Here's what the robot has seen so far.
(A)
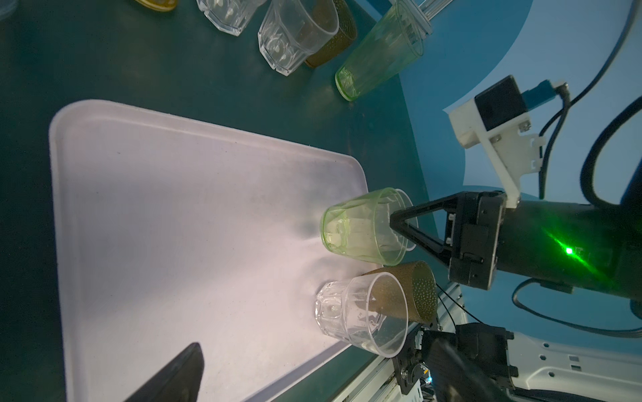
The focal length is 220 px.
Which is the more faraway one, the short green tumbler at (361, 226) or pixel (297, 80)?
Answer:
It would be pixel (297, 80).
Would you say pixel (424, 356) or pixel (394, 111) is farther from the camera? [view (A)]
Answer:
It would be pixel (394, 111).
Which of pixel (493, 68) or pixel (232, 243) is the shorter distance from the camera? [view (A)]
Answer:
Should be pixel (232, 243).
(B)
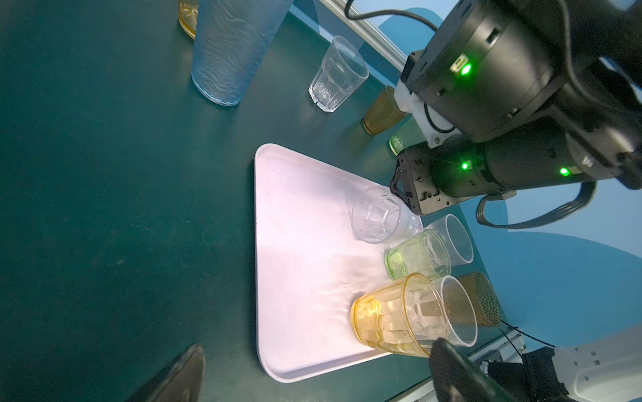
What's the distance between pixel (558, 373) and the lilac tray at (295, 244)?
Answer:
Roughly 43.4 cm.
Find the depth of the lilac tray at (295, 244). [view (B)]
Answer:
28.0 cm from the camera.
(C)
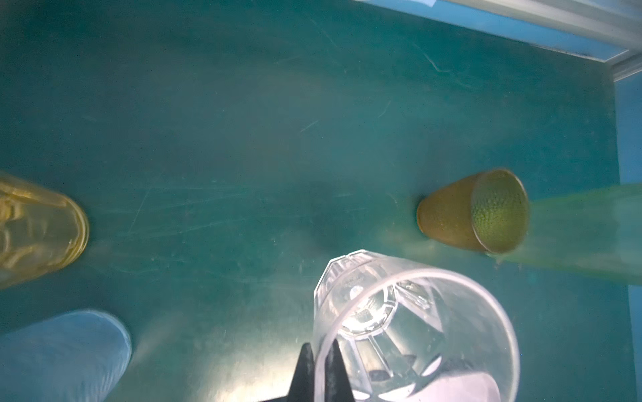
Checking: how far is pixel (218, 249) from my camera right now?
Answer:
The camera is 20.7 cm from pixel (218, 249).
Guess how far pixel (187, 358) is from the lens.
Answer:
Approximately 19.7 cm.
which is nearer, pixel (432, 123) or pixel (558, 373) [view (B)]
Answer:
Pixel (432, 123) is nearer the lens.
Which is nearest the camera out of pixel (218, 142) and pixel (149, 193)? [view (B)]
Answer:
Pixel (149, 193), it seems.
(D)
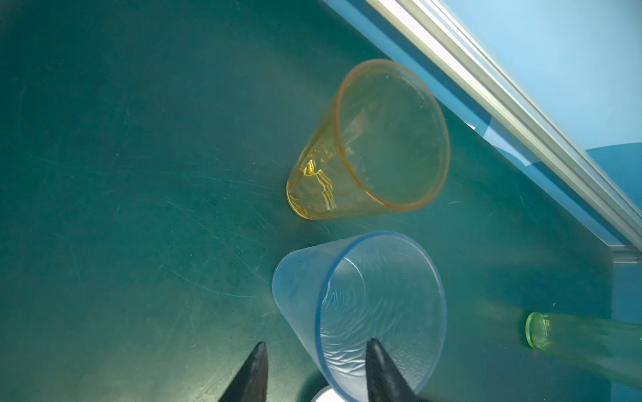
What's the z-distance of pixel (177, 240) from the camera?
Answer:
Pixel (177, 240) sits about 20.0 cm away.
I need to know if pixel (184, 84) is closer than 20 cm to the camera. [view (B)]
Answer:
No.
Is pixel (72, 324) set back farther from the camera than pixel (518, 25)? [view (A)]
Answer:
No.
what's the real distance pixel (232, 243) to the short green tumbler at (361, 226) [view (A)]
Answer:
13.5 cm or so.
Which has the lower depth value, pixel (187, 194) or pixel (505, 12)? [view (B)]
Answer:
It's pixel (505, 12).
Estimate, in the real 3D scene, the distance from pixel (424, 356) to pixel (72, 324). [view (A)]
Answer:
About 48.1 cm apart.
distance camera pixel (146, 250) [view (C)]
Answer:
It's about 19.1 cm away.
